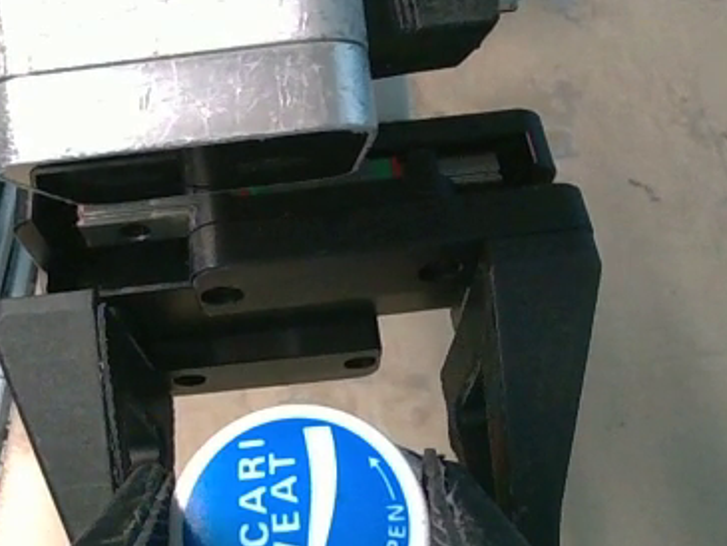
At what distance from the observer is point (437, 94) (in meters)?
0.540

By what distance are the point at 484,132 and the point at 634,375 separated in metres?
0.316

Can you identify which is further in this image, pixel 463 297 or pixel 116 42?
pixel 463 297

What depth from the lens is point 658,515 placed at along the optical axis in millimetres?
387

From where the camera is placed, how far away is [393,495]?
87 mm

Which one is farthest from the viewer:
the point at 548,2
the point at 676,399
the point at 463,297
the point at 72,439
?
the point at 548,2

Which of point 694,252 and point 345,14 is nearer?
point 345,14

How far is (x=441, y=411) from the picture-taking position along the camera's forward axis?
0.409m

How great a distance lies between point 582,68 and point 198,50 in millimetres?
529

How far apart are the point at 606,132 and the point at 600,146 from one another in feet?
0.046

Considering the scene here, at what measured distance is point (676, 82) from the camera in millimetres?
558

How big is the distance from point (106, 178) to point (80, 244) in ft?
0.213

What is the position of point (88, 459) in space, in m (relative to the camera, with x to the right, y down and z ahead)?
(-0.045, 0.030, 0.125)

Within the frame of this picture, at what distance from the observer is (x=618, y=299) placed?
17.89 inches

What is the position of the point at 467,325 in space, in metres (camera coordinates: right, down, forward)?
(0.020, 0.010, 0.158)

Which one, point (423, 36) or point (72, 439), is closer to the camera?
point (423, 36)

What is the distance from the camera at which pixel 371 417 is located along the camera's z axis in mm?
405

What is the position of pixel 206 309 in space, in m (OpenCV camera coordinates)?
(-0.030, 0.007, 0.146)

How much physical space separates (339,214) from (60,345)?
2.06 inches

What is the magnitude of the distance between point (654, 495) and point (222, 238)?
0.325 metres

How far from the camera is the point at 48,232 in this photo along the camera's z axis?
14.1cm

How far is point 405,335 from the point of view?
0.433 metres

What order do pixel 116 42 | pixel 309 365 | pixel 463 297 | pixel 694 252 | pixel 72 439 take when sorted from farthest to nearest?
pixel 694 252 → pixel 309 365 → pixel 463 297 → pixel 72 439 → pixel 116 42
